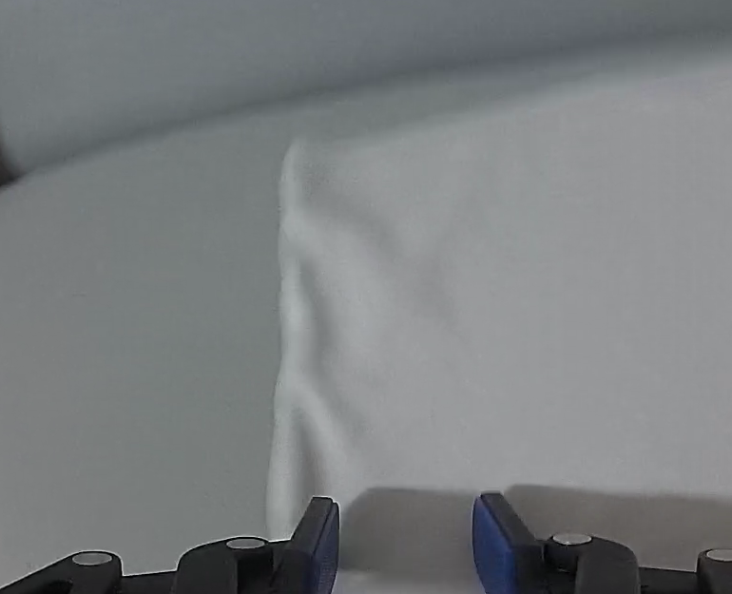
Which object has the greater depth, the spot at (675, 315) or the spot at (643, 478)?
Answer: the spot at (675, 315)
Next: the spot at (86, 355) or the spot at (258, 68), which is closer to the camera?
Answer: the spot at (86, 355)
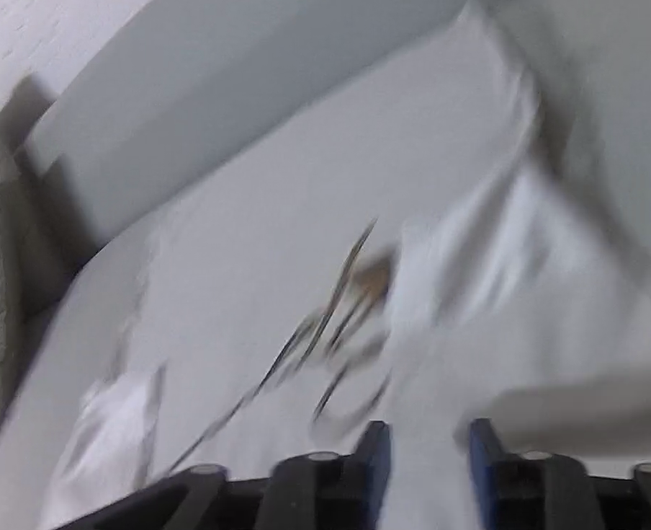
Which object has the greater depth, the spot at (51, 515) or the spot at (79, 389)?
Answer: the spot at (79, 389)
Next: the spot at (106, 356) or the spot at (327, 285), which is closer to the camera?
Answer: the spot at (327, 285)
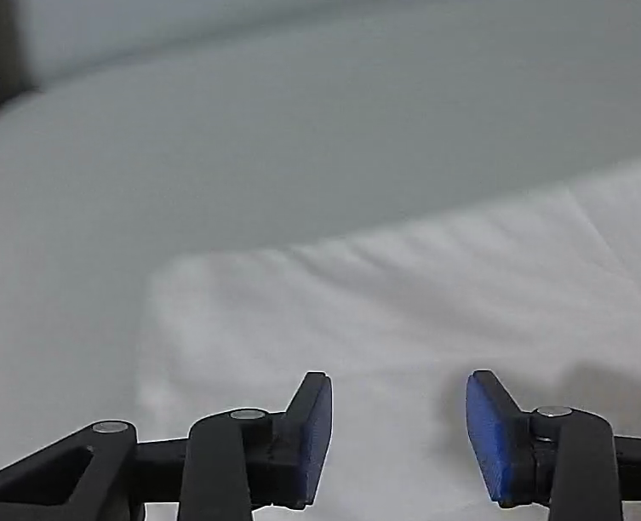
Which object has the greater depth, the spot at (452, 125) or the spot at (304, 423)?
Answer: the spot at (452, 125)
Next: the spot at (593, 512) or the spot at (18, 285), which is closer to the camera?
Answer: the spot at (593, 512)
